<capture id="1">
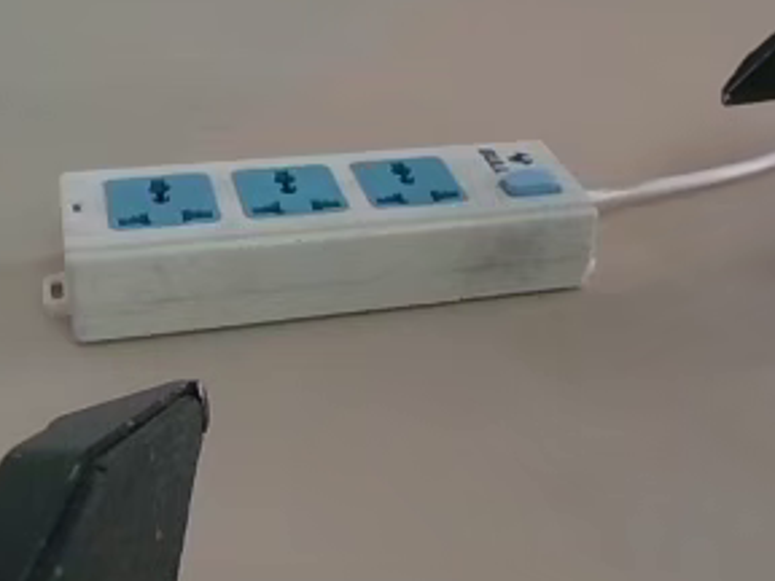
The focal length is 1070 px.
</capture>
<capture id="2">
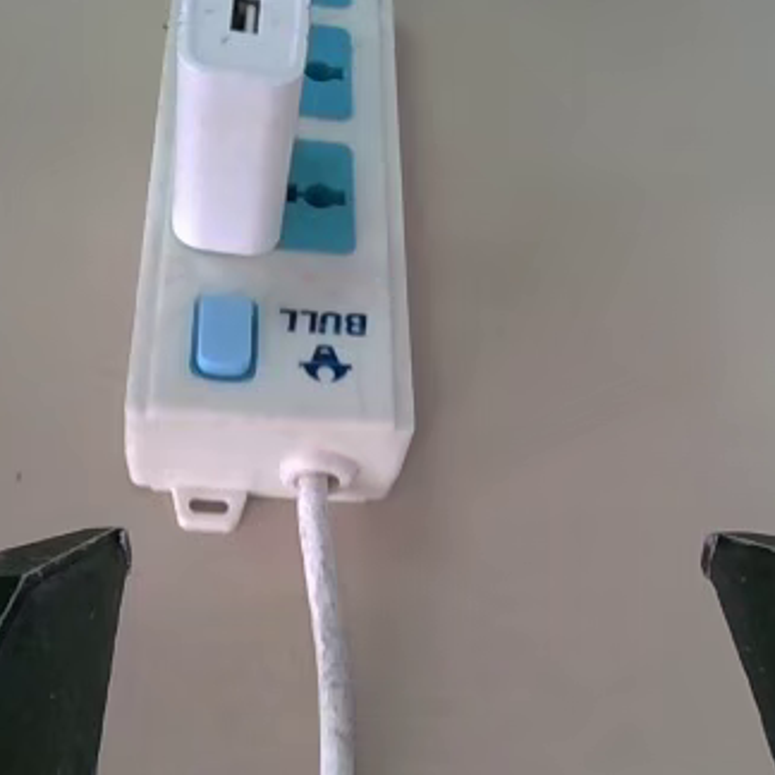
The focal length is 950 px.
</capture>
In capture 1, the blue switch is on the right.
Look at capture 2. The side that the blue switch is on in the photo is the left.
